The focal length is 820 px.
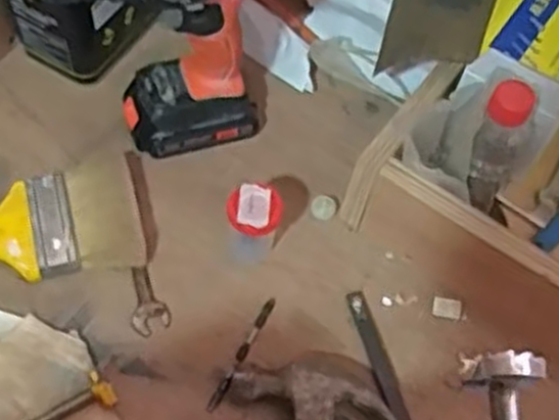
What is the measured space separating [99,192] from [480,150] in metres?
0.314

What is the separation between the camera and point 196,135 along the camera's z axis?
0.737m

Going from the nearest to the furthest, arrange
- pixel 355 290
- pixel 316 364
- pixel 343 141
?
pixel 316 364, pixel 355 290, pixel 343 141

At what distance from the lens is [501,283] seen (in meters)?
0.682

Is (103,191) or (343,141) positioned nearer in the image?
(103,191)

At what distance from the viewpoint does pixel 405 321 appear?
68.5 centimetres

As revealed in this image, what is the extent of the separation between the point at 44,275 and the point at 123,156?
13.2cm

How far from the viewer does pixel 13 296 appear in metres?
0.658

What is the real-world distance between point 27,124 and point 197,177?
166mm

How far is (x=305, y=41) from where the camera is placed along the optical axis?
795 millimetres

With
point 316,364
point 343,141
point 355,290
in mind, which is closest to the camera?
point 316,364

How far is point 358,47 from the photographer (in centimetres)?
79.7

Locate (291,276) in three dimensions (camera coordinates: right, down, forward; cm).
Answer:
(1.0, 5.6, 69.2)

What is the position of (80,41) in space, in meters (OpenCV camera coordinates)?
(-0.179, -0.151, 0.734)

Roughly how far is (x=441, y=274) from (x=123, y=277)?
268mm

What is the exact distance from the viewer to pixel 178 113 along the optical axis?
28.24 inches

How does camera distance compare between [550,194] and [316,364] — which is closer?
[316,364]

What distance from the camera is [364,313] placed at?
68.0cm

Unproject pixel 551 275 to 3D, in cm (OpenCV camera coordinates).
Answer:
(19.7, 4.8, 60.0)

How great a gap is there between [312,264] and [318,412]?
0.138m

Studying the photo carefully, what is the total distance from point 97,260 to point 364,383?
239mm

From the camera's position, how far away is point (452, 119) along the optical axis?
65.2 cm
